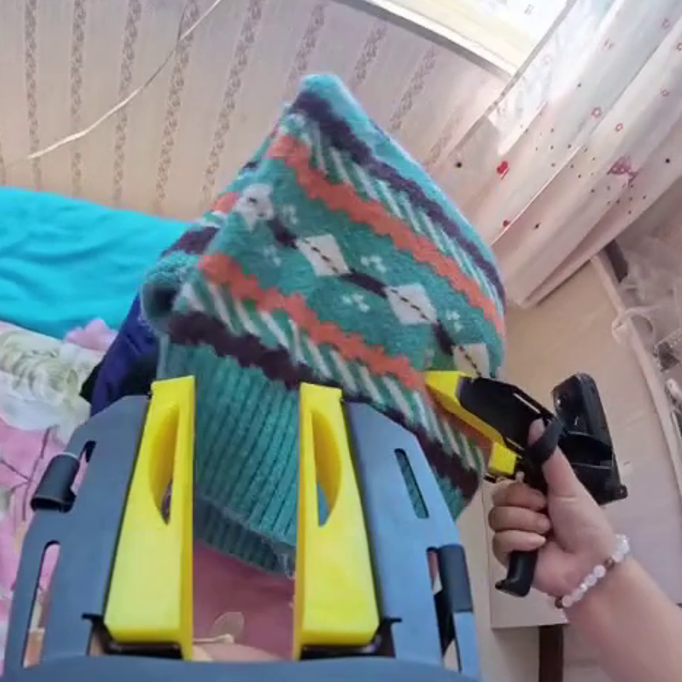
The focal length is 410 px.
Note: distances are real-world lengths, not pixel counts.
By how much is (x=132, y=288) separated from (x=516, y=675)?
188.2 cm

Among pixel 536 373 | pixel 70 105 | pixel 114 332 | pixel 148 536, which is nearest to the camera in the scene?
pixel 148 536

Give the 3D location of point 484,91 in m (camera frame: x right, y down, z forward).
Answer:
(0.463, -0.756, 1.127)

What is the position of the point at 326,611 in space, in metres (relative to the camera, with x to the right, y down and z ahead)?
(-0.001, 0.046, 0.061)

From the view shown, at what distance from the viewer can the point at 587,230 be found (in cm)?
125.6

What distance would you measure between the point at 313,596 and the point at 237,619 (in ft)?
1.35

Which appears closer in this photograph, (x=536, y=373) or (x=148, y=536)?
(x=148, y=536)

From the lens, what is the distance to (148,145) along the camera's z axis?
117.0cm

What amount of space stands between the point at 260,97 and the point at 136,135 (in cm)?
41.6

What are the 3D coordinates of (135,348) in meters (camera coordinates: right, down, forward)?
(-0.224, 0.005, 0.414)

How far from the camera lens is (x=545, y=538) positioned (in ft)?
0.85

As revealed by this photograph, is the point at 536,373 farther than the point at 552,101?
Yes

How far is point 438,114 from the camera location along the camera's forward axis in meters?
1.20

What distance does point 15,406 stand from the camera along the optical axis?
0.39 meters

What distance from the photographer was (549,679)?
4.056 feet

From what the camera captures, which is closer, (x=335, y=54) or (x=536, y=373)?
(x=335, y=54)

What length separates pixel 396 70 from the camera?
3.537 ft

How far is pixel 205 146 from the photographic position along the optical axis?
1216 mm

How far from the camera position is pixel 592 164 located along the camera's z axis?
1.11m

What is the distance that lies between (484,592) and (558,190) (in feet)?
4.62

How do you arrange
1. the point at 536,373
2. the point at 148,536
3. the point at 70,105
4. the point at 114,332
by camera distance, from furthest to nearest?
the point at 536,373 → the point at 70,105 → the point at 114,332 → the point at 148,536

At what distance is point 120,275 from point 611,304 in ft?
4.71

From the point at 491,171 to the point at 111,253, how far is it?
1121mm
